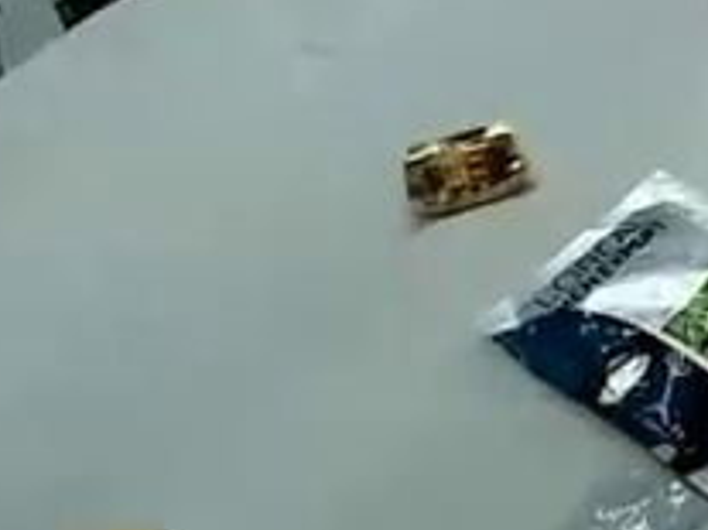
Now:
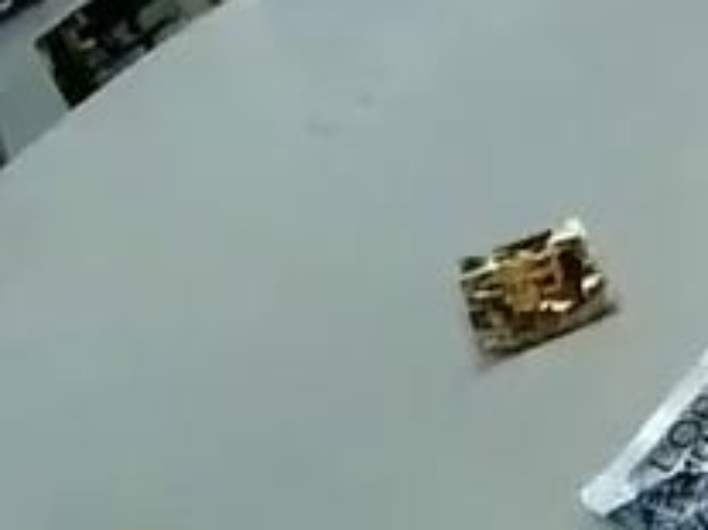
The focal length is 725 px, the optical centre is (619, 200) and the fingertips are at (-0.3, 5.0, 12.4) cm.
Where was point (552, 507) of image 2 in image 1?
[449, 334]
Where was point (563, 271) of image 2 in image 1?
[492, 158]
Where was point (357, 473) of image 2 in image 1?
[295, 308]
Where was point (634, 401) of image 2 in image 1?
[533, 256]
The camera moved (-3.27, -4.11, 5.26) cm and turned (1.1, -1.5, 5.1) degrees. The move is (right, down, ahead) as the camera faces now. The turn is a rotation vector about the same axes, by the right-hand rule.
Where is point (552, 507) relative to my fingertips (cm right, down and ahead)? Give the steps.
In image 1: (449, 334)
Lens distortion: too large to triangulate
Depth by eye ~ 23.4 cm
Right of the camera ~ -2.3 cm
Down from the camera ~ 10.6 cm
From the fingertips = (right, down, depth) - fingertips = (-2.3, 10.6, 23.4) - (-0.3, 5.0, 12.4) = (-2.0, 5.6, 11.0) cm
Is that point where the fingertips would close? no
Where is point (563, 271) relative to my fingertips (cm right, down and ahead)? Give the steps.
In image 1: (492, 158)
Lens distortion: small
With the camera's turn undone = (492, 158) rotated by (-1.1, 1.5, -5.1) degrees = (509, 183)
Shift in y = 183 - 271 = -88 px
Pixels from centre = 183 - 200 = -17 px
Depth = (focal length * move down - pixels from centre * move ahead) / shift = (725 * (-4.11) - (-17) * 5.26) / (-88) = (-2979.75 - (-89.42)) / (-88) = -2890.33 / (-88) = 32.8 cm
Right of the camera = (x - centre x) * depth / focal length = (563 - 619) * 32.8 / 725 = -2.5 cm
Down from the camera = (y - centre y) * depth / focal length = (271 - 200) * 32.8 / 725 = 3.2 cm
From the fingertips = (right, down, depth) - fingertips = (-2.5, 3.2, 32.8) - (-0.3, 5.0, 12.4) = (-2.2, -1.8, 20.4) cm
Is that point where the fingertips would close? no
